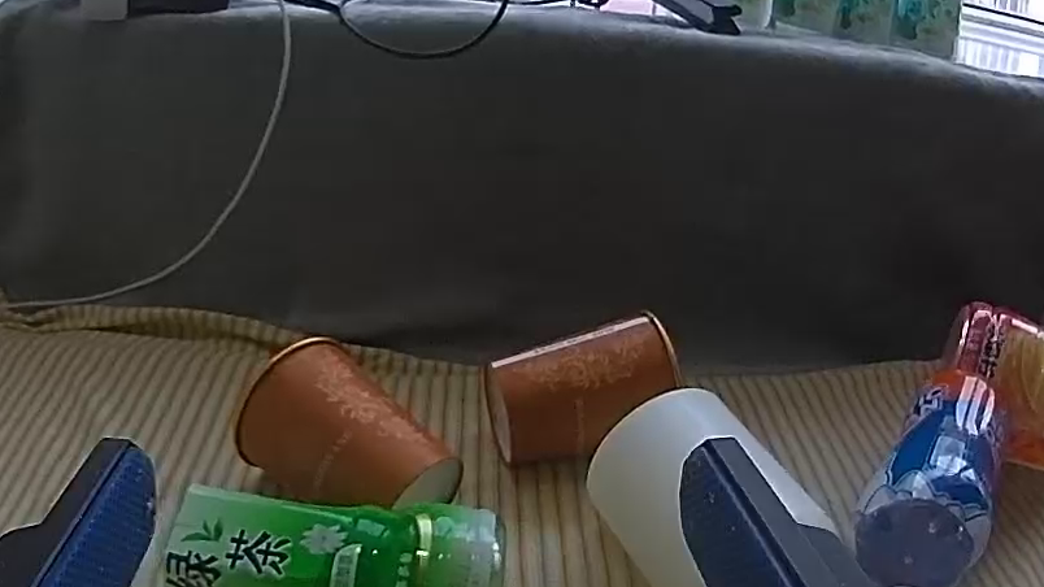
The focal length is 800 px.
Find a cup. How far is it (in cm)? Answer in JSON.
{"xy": [552, 399], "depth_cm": 36.0}
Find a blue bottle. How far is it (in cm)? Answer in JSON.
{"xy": [927, 516], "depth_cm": 26.5}
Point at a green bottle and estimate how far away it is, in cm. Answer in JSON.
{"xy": [394, 586], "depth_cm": 24.3}
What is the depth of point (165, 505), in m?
0.344
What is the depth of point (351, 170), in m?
0.482
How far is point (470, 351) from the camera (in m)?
0.513
